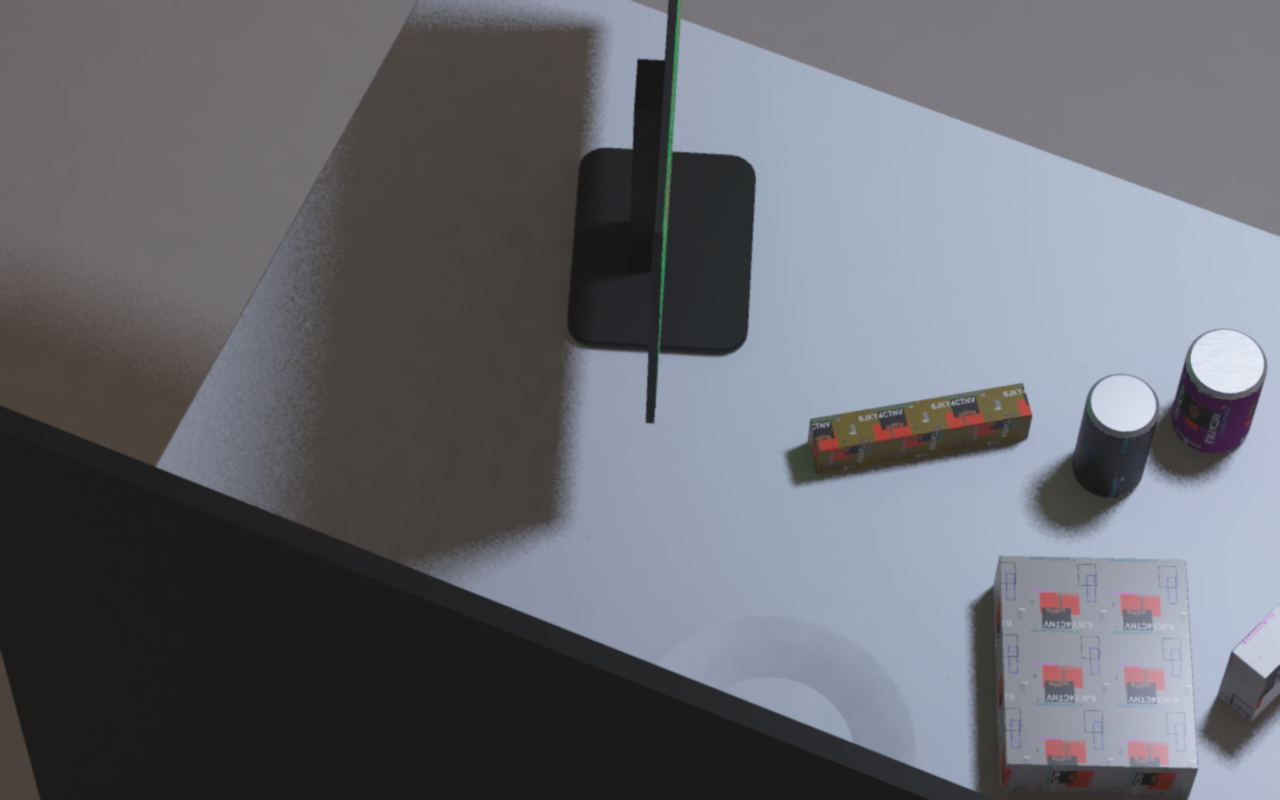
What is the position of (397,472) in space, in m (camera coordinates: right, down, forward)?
(-0.223, 0.067, 3.728)

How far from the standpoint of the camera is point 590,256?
3.836 meters

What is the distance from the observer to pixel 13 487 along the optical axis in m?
3.226

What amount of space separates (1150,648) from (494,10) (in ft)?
3.071

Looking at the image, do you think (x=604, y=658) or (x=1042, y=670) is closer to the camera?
(x=604, y=658)

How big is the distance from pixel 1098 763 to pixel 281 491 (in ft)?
2.578

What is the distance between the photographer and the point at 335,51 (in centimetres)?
496.1

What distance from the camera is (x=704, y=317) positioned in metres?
3.805

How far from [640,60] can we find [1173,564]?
65.6cm

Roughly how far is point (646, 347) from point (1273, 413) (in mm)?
587

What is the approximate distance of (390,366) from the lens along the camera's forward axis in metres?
3.784

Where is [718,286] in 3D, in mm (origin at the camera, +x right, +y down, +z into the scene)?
(74, -107, 3822)

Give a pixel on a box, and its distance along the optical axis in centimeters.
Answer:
(1094,676), 357.3 centimeters

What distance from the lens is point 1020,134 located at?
4.920 metres

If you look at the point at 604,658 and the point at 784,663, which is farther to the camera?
the point at 784,663

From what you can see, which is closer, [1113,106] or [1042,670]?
[1042,670]

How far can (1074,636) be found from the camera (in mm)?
3592

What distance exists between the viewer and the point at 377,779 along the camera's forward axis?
3.418 metres
